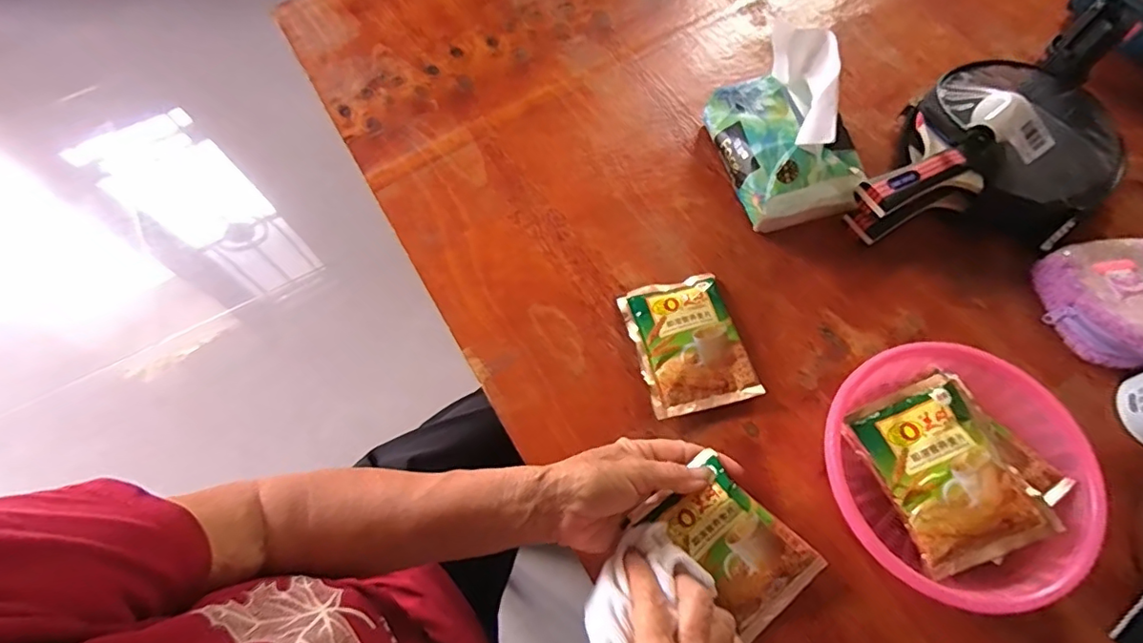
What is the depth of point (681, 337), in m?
0.445
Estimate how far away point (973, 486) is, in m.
0.361
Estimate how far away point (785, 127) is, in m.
0.420
